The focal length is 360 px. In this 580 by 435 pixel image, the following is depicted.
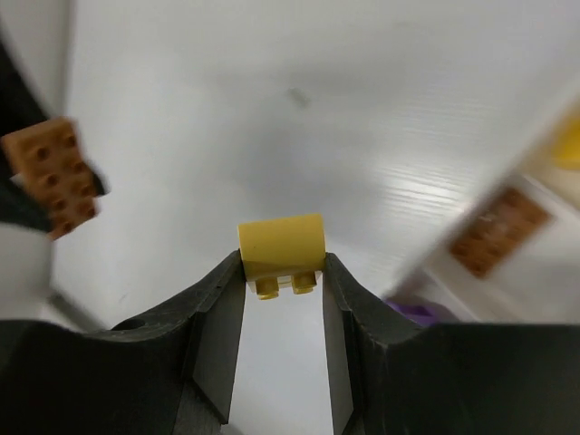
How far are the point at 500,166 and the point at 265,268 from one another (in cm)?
21.1

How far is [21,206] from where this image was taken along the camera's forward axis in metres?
0.182

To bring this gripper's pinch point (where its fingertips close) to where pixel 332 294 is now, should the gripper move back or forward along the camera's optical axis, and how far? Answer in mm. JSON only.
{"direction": "back", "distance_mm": 47}

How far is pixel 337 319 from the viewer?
0.288 ft

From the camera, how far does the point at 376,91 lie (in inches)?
12.23

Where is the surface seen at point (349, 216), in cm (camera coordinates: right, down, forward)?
(4.7, 0.1, 32.8)

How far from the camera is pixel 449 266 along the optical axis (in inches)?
10.61

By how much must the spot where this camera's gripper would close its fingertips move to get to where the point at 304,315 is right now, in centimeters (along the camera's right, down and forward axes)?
(1.3, 8.3, 20.9)

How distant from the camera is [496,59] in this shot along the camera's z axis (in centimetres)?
25.7

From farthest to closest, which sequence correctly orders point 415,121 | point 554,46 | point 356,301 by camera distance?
point 415,121 → point 554,46 → point 356,301

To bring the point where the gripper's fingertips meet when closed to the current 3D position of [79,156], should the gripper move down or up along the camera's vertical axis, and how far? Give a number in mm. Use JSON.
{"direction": "up", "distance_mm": 50}

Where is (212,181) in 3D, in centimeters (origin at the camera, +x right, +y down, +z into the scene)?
(-10.4, -4.0, 43.3)

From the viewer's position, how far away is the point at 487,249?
252 millimetres

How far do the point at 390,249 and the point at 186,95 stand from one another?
0.329 m

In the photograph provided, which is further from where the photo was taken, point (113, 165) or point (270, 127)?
point (113, 165)

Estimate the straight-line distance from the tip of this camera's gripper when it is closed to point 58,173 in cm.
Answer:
12.9

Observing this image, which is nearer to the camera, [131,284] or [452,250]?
[452,250]

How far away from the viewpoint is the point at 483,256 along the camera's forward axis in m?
0.255

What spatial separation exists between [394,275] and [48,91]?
28.22 inches

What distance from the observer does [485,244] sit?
0.254m

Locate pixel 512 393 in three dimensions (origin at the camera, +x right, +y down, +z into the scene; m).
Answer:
(0.018, 0.015, 0.030)

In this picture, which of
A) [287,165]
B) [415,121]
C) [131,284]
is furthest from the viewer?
[131,284]

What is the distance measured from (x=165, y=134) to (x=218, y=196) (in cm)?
13.7

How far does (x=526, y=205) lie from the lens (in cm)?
23.8

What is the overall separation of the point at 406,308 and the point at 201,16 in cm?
41.5

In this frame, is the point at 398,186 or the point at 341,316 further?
the point at 398,186

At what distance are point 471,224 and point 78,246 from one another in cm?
65.4
